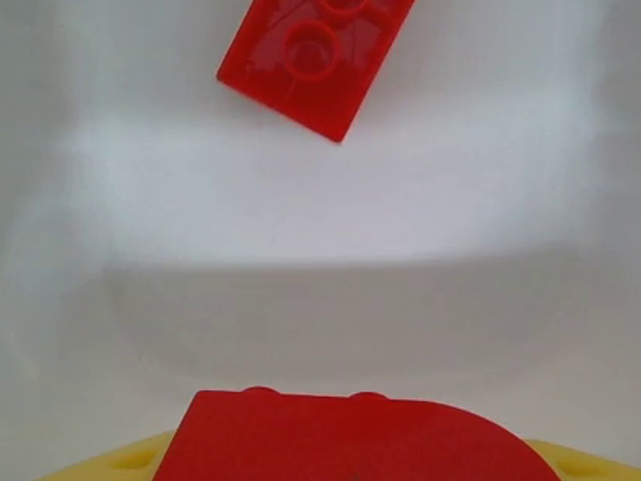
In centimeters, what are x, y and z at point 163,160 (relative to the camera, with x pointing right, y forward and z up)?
(-4.1, 16.1, 2.1)

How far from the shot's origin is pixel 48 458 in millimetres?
124

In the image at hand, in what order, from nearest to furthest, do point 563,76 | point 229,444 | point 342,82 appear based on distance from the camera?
point 229,444 → point 342,82 → point 563,76

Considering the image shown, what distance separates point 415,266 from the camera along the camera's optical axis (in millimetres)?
170

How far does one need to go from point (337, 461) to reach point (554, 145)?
12.7cm

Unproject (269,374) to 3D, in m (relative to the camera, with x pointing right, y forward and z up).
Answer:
(-0.014, 0.175, -0.038)

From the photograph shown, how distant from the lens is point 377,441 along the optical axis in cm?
6.8

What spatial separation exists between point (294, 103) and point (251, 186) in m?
0.033

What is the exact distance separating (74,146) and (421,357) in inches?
4.29

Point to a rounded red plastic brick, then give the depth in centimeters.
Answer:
(360, 475), 6.2 centimeters

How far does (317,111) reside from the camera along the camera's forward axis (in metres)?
0.139

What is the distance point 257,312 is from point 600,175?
0.337ft

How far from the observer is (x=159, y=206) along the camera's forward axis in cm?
16.3

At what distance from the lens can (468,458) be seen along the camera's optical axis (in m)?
0.067

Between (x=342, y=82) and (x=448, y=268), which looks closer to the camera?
(x=342, y=82)

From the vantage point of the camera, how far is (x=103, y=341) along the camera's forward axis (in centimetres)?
15.5

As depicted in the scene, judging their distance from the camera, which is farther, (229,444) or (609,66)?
(609,66)

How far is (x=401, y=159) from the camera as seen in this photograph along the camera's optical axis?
0.163m
